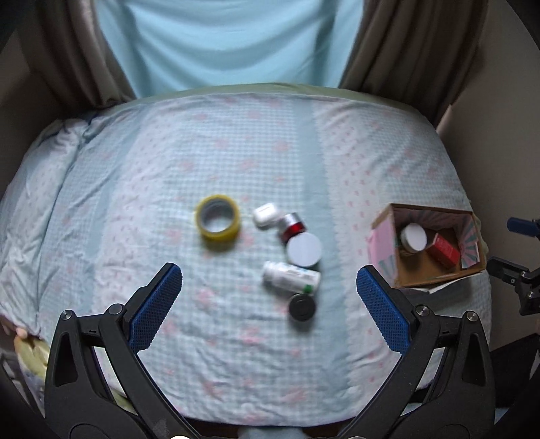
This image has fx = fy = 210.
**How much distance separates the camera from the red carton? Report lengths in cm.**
38.3

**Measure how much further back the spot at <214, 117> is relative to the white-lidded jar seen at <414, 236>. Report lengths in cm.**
25.5

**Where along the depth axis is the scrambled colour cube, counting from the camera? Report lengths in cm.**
Can't see any scrambled colour cube

